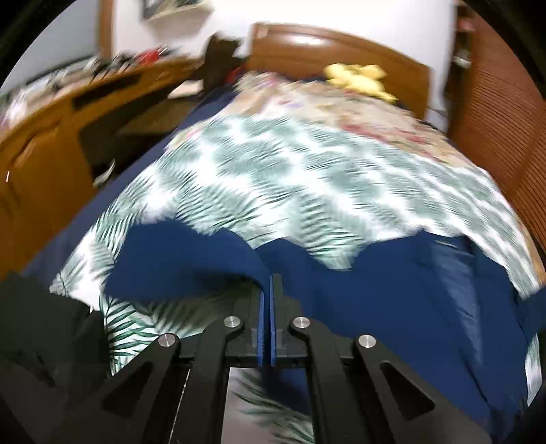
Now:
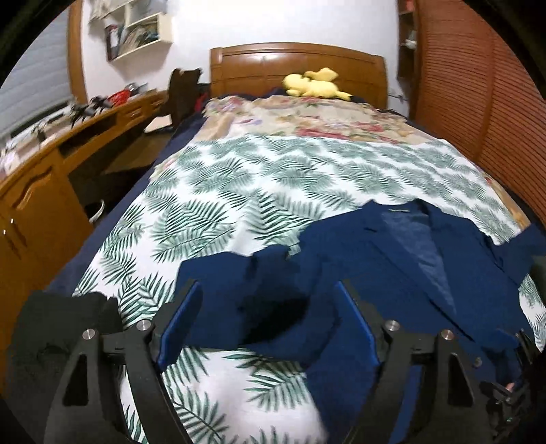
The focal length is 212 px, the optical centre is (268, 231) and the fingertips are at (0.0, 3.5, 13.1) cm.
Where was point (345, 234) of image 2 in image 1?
[399, 268]
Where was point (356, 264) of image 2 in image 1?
[403, 306]
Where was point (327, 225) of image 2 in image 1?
[382, 252]
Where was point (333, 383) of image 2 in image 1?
out of view
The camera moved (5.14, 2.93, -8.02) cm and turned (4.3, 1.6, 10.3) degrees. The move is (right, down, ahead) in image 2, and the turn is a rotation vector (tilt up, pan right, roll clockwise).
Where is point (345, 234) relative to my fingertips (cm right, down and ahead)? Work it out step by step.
Match in image 1: (399, 268)
Lens distortion: too large to triangulate
Depth: about 32.0 cm
Right of the camera: about 12.3 cm
Down from the camera: about 0.6 cm
From the fingertips = (right, down, depth) - fingertips = (12.3, 0.6, 32.0) - (0.0, 3.5, 13.1) = (12.3, -2.9, 18.9) cm
Between the fingers? no
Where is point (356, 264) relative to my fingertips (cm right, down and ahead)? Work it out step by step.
Match in image 1: (403, 306)
Lens distortion: too large to triangulate
Depth: about 27.4 cm
Right of the camera: about 12.2 cm
Down from the camera: about 4.7 cm
From the fingertips = (right, down, depth) - fingertips = (12.2, 4.7, 27.4) - (0.0, 3.5, 13.1) = (12.2, 1.2, 14.3) cm
Between the fingers? no
